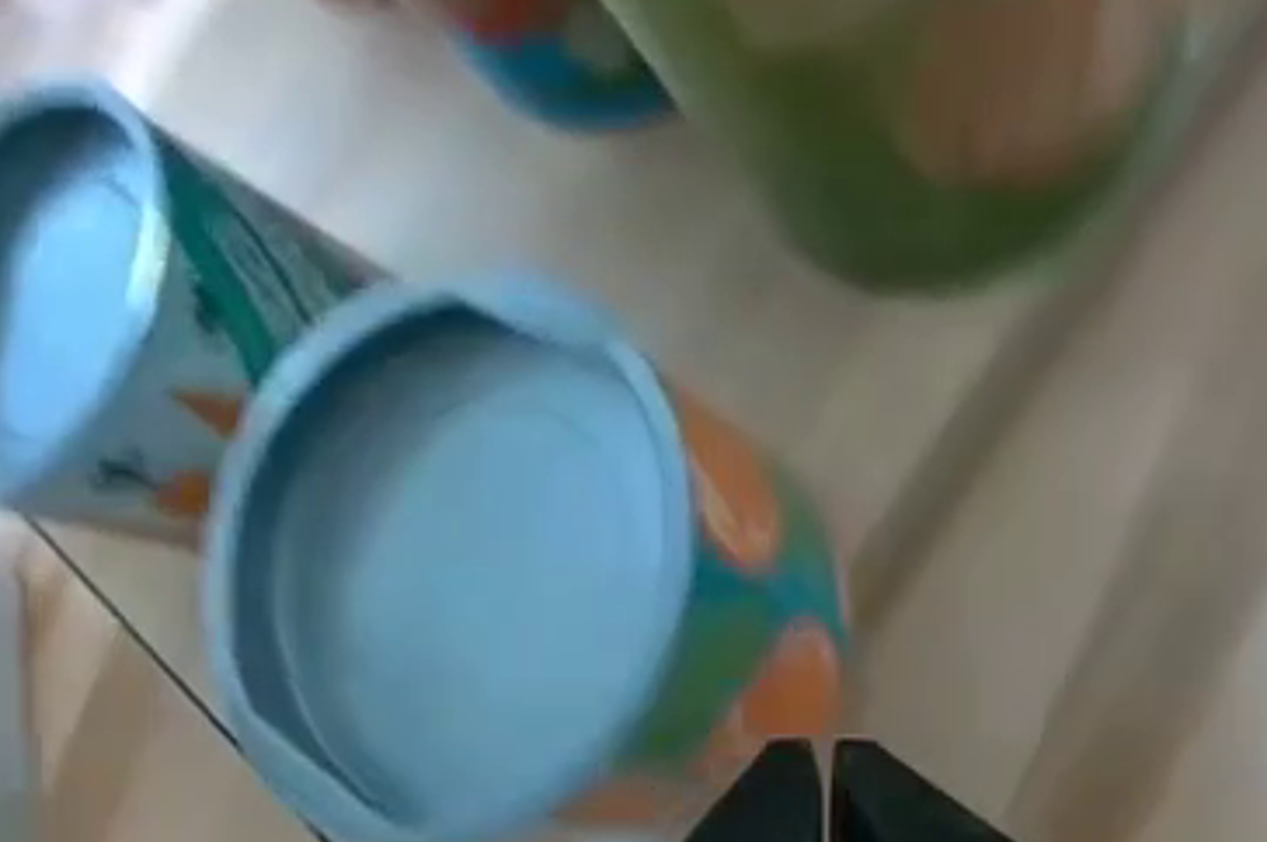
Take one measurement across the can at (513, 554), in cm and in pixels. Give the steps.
True size ≈ 6.6 cm
Edges: (467, 282), (558, 810)
Apparent size = sqrt((558 - 467)^2 + (810 - 282)^2) = 536 px
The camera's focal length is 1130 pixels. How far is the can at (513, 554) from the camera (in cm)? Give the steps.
Depth = focal length * true size / apparent size = 1130 * 6.6 / 536 = 13.9 cm
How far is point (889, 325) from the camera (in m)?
0.228
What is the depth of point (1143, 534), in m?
0.204
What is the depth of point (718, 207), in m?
0.248
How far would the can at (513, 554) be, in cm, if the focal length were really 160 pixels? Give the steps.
Depth = focal length * true size / apparent size = 160 * 6.6 / 536 = 2.0 cm
